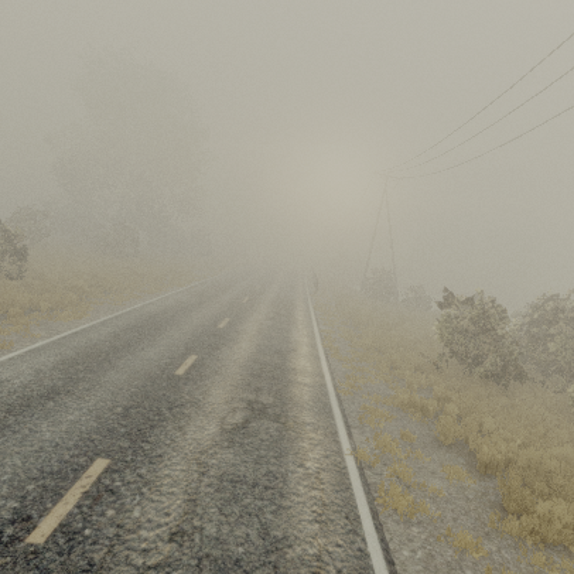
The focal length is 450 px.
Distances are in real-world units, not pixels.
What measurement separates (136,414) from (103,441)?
3.60ft

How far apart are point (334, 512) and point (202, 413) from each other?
134 inches

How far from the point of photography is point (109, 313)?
58.5 feet

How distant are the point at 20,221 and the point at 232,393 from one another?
30.1 m

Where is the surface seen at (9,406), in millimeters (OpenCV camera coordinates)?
(-4425, 1855, 8439)

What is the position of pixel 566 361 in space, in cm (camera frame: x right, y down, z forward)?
(945, 252, 1459)

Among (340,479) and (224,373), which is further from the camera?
(224,373)

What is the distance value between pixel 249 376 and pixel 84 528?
6.31 metres

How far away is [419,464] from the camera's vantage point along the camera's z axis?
8.76 meters

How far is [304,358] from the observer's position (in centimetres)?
1466

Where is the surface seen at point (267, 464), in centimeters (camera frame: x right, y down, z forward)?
(-23, 268, 754)

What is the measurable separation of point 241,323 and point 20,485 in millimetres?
12269

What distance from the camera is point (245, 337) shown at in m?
16.0

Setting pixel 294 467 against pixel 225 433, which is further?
pixel 225 433

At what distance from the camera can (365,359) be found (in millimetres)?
16441

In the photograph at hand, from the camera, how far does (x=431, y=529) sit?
675 centimetres

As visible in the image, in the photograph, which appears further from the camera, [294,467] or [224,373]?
[224,373]

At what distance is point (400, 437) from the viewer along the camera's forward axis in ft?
32.3

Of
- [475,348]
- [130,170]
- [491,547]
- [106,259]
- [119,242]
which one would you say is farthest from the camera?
[130,170]

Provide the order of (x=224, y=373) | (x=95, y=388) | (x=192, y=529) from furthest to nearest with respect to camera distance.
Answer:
(x=224, y=373) → (x=95, y=388) → (x=192, y=529)

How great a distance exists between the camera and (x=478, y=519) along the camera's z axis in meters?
7.13

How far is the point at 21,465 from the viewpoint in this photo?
6662 mm
